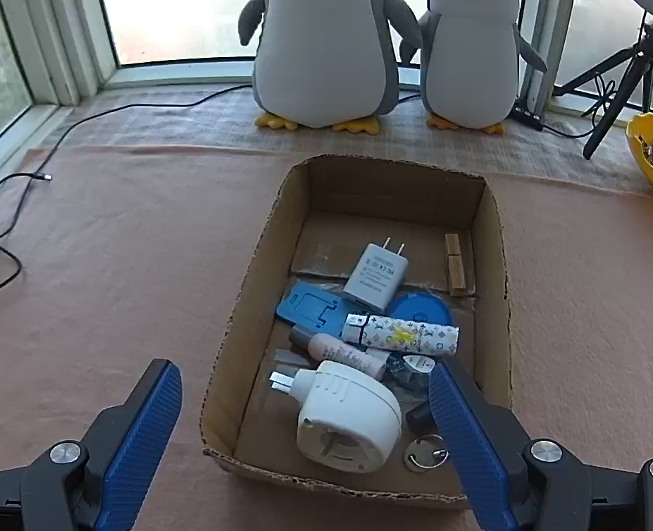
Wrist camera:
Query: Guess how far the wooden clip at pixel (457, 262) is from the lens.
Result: 0.347 m
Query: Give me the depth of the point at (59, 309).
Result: 0.341 m
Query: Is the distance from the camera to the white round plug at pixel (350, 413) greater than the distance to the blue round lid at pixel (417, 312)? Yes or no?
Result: no
